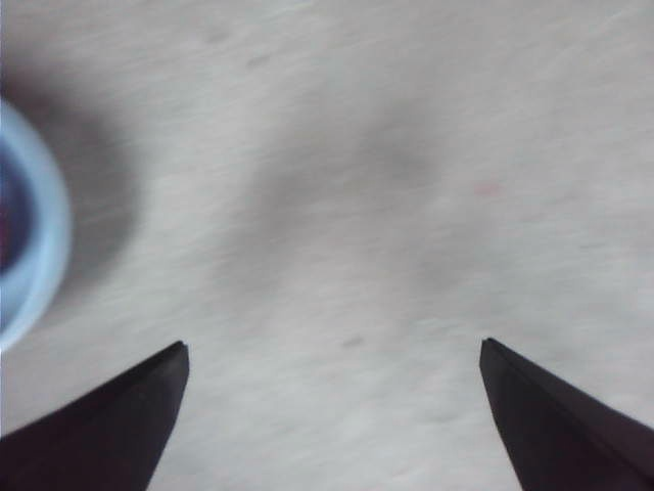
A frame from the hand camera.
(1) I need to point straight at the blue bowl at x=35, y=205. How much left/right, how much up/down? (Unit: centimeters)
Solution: 13.1 cm to the left / 1.5 cm up
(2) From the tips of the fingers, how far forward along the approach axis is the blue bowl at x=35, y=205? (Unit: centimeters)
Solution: ~8.9 cm
